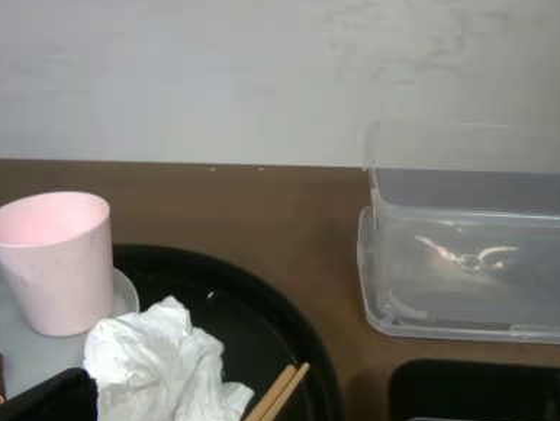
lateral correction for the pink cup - Left
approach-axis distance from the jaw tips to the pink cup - 189 mm
